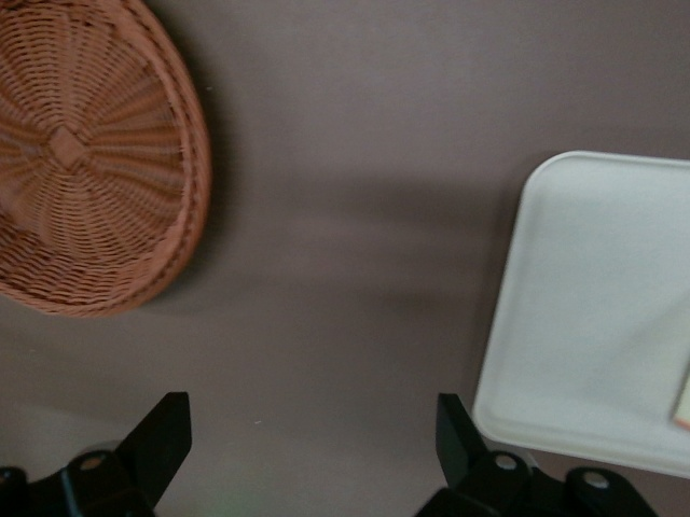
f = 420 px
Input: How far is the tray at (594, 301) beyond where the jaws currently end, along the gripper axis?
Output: ~18 cm
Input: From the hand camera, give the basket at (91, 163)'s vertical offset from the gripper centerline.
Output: 11 cm up
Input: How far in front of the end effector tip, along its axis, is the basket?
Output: ~22 cm
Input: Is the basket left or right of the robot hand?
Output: left
